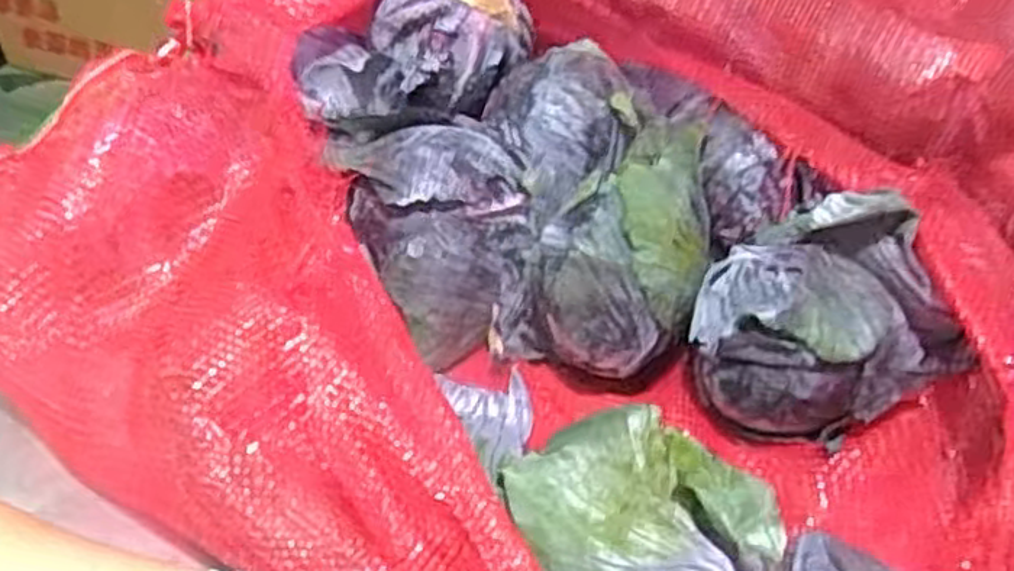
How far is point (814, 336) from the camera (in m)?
0.571
